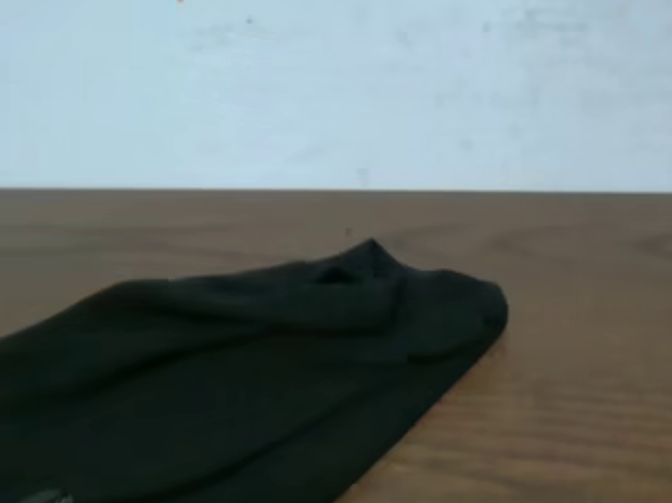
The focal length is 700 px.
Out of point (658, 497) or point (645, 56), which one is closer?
point (658, 497)

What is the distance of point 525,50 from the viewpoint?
0.563 m

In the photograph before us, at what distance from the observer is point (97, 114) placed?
626 mm

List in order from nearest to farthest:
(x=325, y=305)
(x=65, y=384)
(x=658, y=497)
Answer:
(x=658, y=497), (x=65, y=384), (x=325, y=305)

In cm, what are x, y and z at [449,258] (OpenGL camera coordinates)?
(8.5, -0.6, -50.9)

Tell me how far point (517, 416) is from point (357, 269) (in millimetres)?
155

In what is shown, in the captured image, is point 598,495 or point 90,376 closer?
point 598,495

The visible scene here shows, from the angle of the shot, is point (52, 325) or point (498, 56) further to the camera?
point (498, 56)

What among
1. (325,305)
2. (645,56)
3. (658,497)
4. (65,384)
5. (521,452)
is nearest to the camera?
(658,497)

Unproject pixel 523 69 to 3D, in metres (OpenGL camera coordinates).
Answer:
(0.158, 0.152, -0.571)

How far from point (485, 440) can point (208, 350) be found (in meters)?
0.163

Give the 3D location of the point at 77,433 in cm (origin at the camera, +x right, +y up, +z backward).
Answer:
(-12.5, -8.9, -34.9)

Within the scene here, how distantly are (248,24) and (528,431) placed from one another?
15.64 inches

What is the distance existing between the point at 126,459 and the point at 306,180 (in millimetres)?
354

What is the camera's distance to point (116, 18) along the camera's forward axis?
23.10 inches

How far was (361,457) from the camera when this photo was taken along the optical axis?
331mm

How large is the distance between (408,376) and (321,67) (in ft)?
1.007

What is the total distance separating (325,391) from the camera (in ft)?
1.205

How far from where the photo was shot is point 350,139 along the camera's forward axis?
0.614m

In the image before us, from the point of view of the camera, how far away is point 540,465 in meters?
0.323

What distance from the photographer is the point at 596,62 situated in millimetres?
563

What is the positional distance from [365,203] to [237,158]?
0.406 ft

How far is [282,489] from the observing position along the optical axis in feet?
1.033
